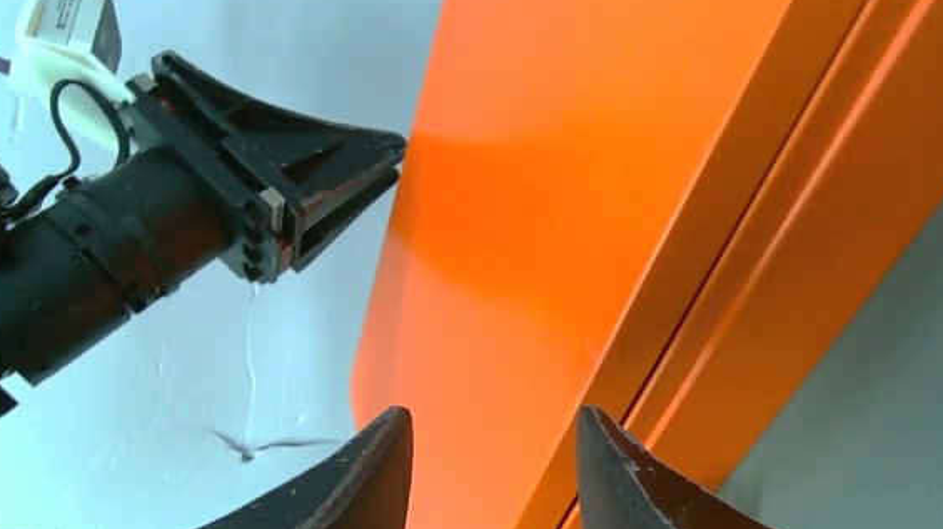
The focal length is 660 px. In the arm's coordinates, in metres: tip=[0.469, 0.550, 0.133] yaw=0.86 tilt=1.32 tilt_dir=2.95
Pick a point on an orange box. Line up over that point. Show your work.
Orange box: pixel (688, 132)
Spot straight below the gripper: (800, 418)
Offset right in the image ≈ 0.034 m, ignoring height (the point only appears left of the landing spot because of the viewpoint)
Offset up in the image ≈ 0.062 m
Image right, in the arm's axes = (cos(yaw), sin(yaw)) = (cos(0.86), sin(0.86)) = (0.652, 0.758)
Image up, in the arm's axes = (-sin(yaw), cos(yaw)) = (-0.758, 0.652)
Move = offset right · image right + offset up · image up = 0.034 · (0.652, 0.758) + 0.062 · (-0.758, 0.652) = (-0.025, 0.066) m
Target = tip + move = (0.469, 0.550) + (-0.025, 0.066) = (0.444, 0.616) m
Distance to move = √((-0.025)² + 0.066²) = 0.071 m
Lined up before the move (within 0.02 m)? 0.071 ≥ 0.02, so no
